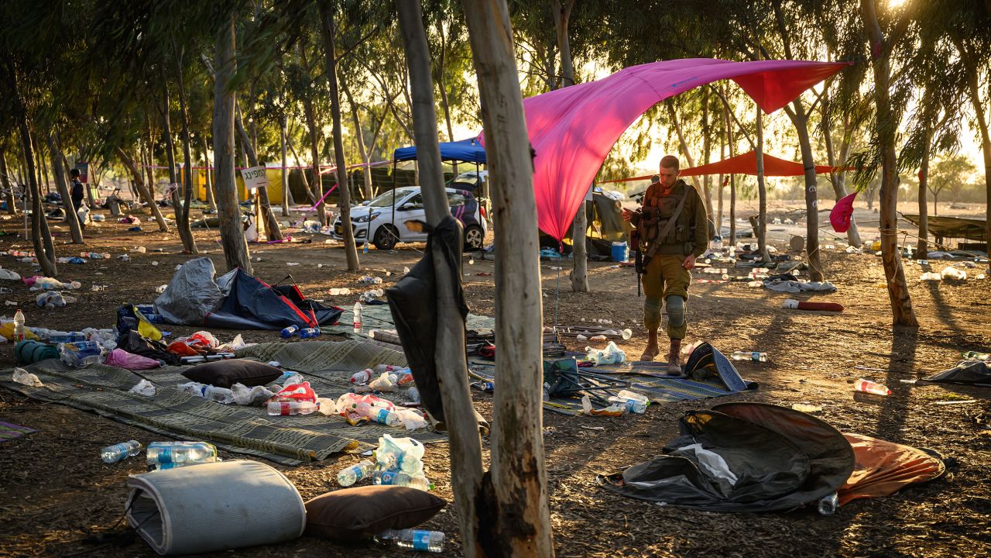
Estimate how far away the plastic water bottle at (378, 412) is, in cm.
576.2
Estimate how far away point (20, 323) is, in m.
8.250
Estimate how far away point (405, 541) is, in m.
3.701
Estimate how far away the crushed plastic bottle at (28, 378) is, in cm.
642.6
